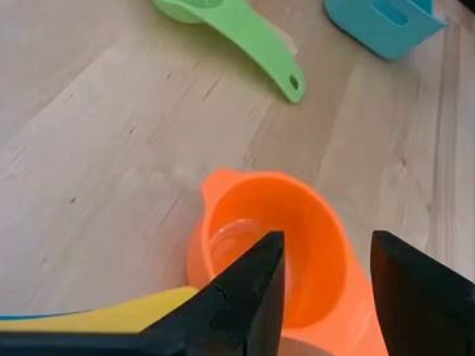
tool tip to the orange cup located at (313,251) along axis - 8 cm
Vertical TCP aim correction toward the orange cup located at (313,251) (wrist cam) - Down
